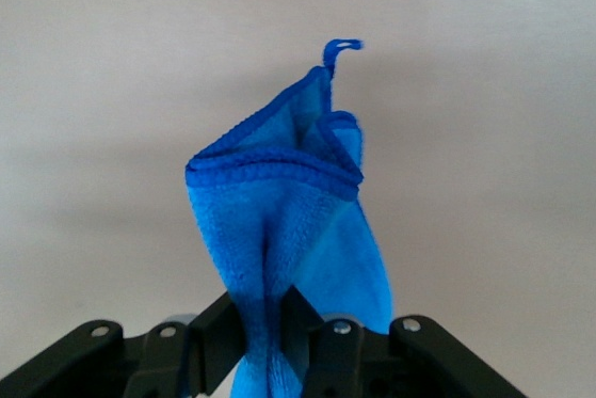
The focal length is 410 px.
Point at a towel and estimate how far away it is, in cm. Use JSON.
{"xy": [274, 187], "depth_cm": 13.2}
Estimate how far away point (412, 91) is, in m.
0.403
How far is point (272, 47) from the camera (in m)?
0.447
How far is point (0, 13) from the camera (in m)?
0.592
